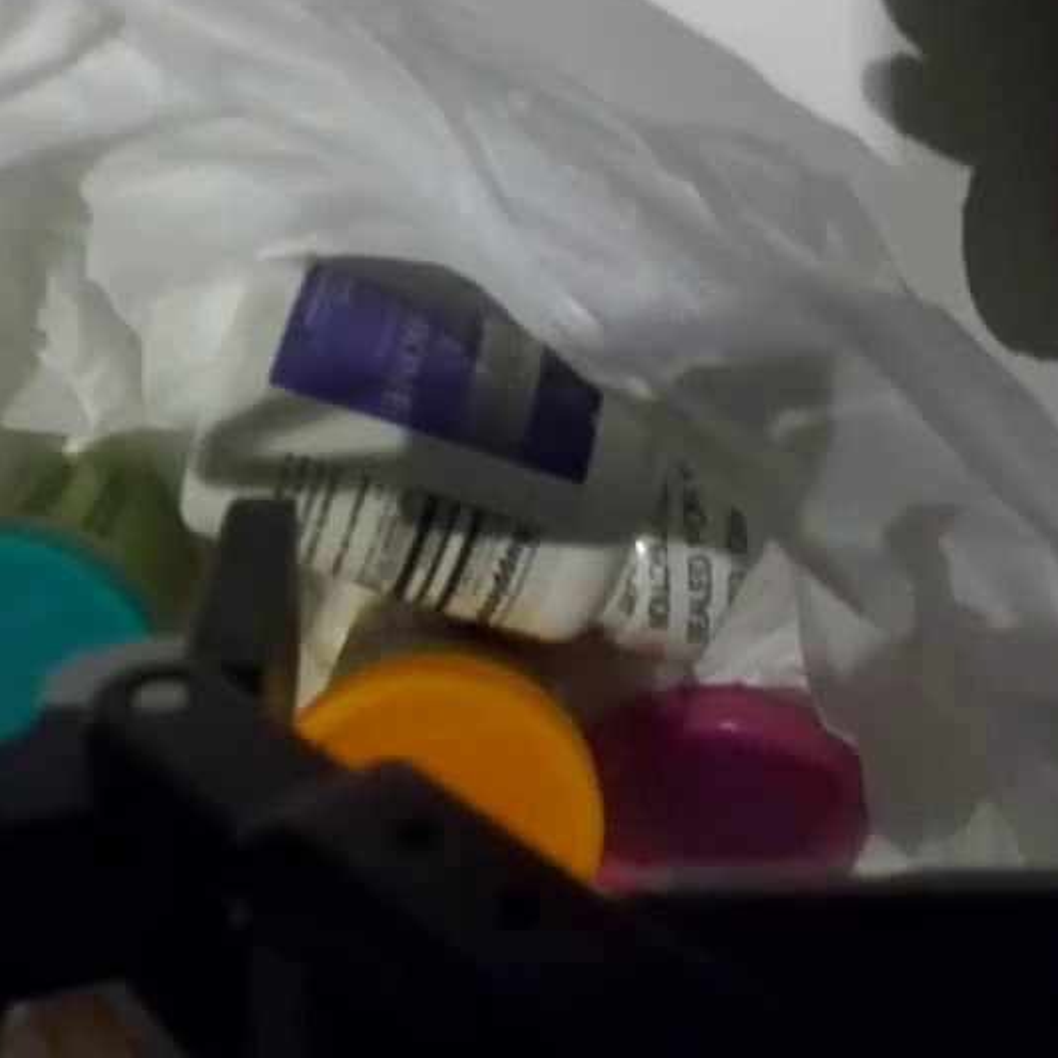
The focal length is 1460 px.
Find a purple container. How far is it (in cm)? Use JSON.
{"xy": [726, 776], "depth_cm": 23.6}
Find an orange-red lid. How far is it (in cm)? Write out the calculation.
Location: (443, 712)
Endpoints: (348, 679), (600, 799)
Apparent size = √((600 − 348)² + (799 − 679)²) = 279 px
Real size ≈ 4.1 cm
Distance from the camera = focal length × real size ÷ apparent size = 1460 × 4.1 ÷ 279 = 21.5 cm
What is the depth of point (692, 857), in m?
0.233
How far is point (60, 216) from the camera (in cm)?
21.0
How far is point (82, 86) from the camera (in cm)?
18.0
